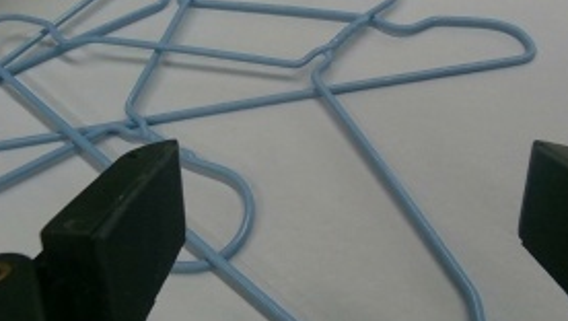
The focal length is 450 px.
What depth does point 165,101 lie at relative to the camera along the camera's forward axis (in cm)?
24.8

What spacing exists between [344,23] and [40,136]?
0.590 feet

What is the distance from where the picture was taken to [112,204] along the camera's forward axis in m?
0.072

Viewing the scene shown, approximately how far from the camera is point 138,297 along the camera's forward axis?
0.252 feet

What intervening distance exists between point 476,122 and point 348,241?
0.086 metres

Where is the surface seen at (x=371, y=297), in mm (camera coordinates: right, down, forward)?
(34, 53, 173)

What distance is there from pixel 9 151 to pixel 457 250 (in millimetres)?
230

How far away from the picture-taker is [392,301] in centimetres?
17.1

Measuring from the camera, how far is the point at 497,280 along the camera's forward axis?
0.551 ft

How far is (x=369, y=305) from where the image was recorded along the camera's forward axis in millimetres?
171

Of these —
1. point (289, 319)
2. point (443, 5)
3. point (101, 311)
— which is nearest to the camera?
point (101, 311)

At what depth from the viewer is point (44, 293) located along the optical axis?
0.067 meters

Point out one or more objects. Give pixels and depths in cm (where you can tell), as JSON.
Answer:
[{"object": "hook", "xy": [250, 204], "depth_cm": 20.3}, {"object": "long straight wire", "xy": [398, 190]}]

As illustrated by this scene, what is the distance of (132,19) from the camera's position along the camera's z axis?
0.292m

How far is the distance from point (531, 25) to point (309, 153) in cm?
14.5

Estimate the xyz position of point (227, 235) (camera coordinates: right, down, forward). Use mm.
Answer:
(-24, 32, 198)

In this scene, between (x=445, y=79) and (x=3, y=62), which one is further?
(x=3, y=62)

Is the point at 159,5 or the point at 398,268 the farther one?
the point at 159,5
